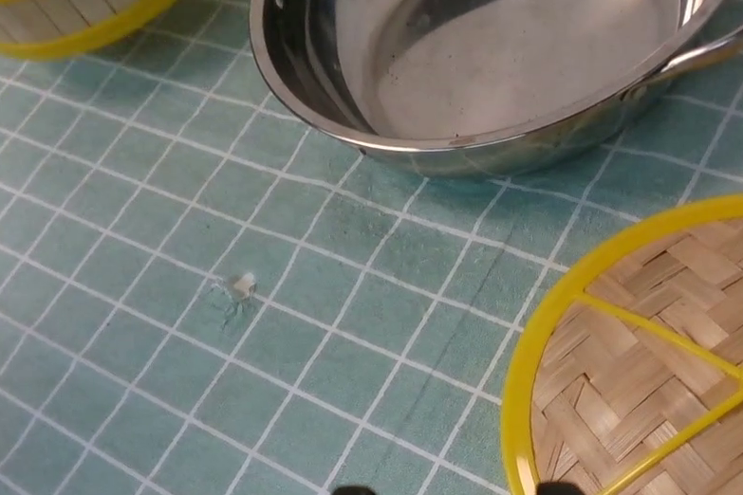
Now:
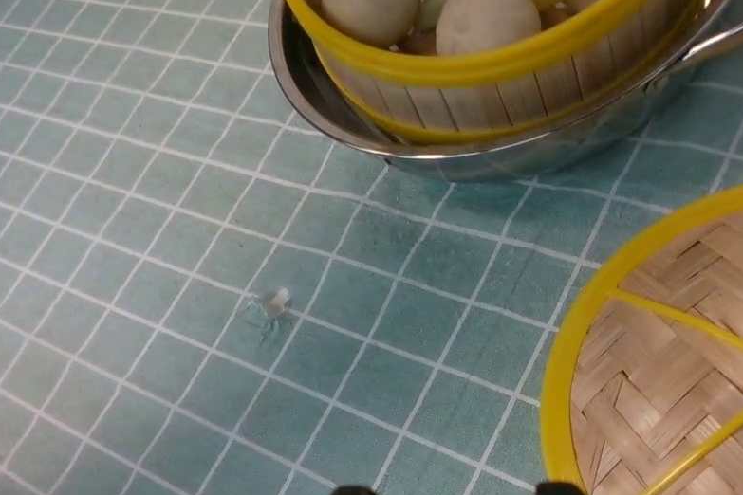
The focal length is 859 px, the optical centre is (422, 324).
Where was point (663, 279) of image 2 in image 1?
[629, 286]
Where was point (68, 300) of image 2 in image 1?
[26, 271]
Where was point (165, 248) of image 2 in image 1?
[129, 225]
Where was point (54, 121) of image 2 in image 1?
[22, 87]
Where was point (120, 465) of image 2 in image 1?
[71, 442]
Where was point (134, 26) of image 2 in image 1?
out of view
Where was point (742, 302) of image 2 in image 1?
[704, 313]
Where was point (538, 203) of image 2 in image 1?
[510, 203]
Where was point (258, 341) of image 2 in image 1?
[220, 325]
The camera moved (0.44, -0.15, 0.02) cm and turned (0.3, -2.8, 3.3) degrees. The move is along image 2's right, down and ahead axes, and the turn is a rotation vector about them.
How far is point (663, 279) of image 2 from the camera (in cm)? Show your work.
Match in image 1: (629, 286)
Lens distortion: small
With the camera's turn undone = (629, 286) rotated by (-0.3, 2.8, -3.3) degrees = (671, 277)
Shift in x = 671 - 663 = 8 px, too small to triangulate
Depth by eye: about 39.4 cm
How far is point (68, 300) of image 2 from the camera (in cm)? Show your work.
Match in image 1: (26, 271)
Lens distortion: small
With the camera's turn undone = (26, 271) rotated by (-0.3, 2.8, -3.3) degrees = (74, 298)
Shift in x = 74 - 68 = 6 px, too small to triangulate
Depth by eye: about 58.4 cm
